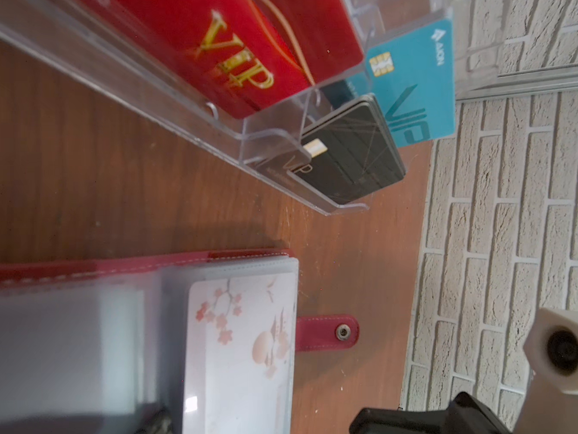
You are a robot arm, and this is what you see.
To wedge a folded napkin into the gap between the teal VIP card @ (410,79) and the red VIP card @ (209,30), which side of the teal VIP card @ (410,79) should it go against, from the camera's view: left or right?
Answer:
Left.
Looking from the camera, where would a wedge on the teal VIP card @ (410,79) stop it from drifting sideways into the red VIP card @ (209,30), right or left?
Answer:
Left.
